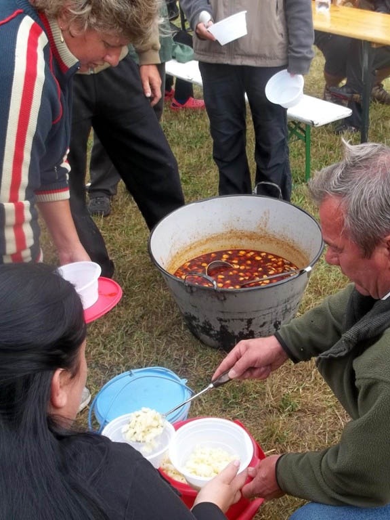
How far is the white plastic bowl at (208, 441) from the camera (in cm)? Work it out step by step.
Edge pixels: (173, 465), (248, 434)
True span ≈ 28.5 cm
Span in the image = √((248 - 173)² + (465 - 434)²) = 81 px
Focal length ≈ 590 px
Distance = focal length · true span / span in the image = 590 · 28.5 / 81 = 207.6 cm
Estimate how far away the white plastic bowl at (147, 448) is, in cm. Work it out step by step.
Edge pixels: (108, 423), (165, 457)
True span ≈ 23.1 cm
Span in the image = √((165 - 108)² + (457 - 423)²) = 66 px
Distance = focal length · true span / span in the image = 590 · 23.1 / 66 = 206.5 cm
